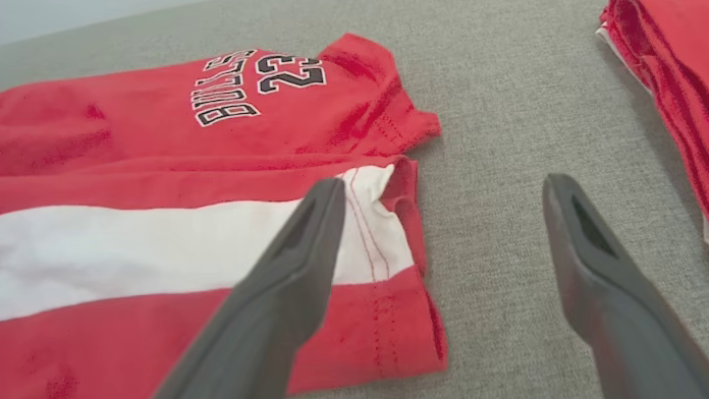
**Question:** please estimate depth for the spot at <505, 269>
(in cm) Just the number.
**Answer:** 17.8

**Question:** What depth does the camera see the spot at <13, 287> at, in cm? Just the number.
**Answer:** 20.2

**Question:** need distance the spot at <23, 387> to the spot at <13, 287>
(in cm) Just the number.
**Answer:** 3.6

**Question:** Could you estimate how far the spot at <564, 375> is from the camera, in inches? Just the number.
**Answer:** 5.9

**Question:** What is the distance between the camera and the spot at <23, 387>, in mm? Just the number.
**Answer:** 189

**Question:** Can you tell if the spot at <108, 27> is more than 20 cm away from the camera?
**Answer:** yes

